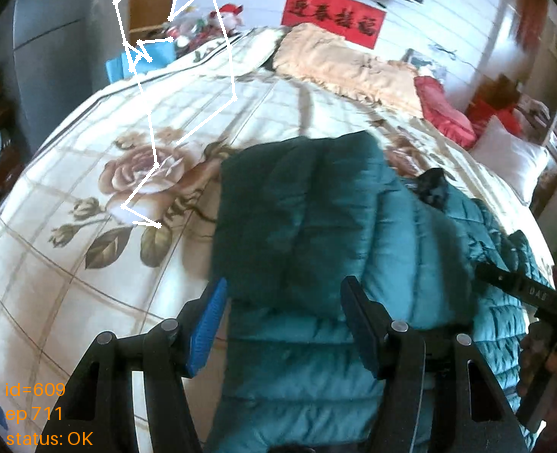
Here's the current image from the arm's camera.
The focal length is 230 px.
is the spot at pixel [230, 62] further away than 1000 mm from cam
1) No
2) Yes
1
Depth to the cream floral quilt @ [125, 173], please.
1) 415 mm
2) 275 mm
2
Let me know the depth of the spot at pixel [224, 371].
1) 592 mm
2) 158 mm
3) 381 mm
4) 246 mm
2
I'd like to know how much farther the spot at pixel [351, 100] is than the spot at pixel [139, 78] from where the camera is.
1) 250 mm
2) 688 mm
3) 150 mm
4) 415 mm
3
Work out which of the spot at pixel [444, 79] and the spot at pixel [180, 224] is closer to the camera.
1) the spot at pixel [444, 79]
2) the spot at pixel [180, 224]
2
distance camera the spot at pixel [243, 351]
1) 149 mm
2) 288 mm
1
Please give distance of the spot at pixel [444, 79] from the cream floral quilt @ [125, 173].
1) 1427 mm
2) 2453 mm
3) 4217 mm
1
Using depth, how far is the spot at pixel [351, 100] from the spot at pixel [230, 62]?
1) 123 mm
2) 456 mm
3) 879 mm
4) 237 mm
2
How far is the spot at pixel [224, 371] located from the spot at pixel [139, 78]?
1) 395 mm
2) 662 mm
2
